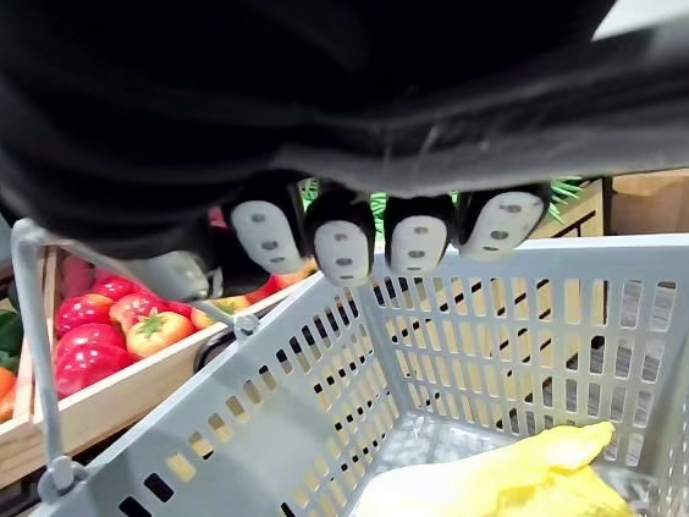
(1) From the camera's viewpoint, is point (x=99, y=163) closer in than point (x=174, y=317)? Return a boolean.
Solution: True
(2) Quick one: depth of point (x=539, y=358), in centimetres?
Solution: Point (x=539, y=358) sits about 26.8 centimetres away.
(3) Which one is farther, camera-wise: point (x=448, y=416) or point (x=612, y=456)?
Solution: That's point (x=448, y=416).
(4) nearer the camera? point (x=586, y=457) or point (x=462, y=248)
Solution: Point (x=462, y=248) is in front.
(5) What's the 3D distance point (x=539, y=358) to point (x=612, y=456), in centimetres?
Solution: 9.2 centimetres
